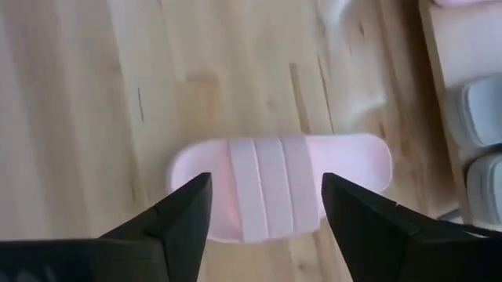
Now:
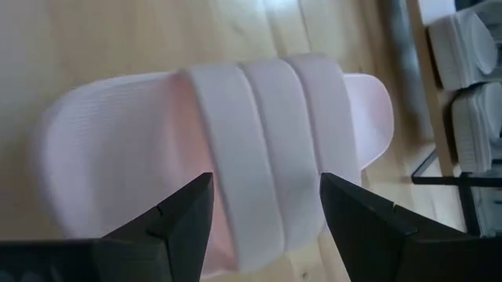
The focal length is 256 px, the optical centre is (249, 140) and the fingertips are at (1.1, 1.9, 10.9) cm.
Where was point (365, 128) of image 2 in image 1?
[370, 172]
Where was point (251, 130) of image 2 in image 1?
[254, 173]
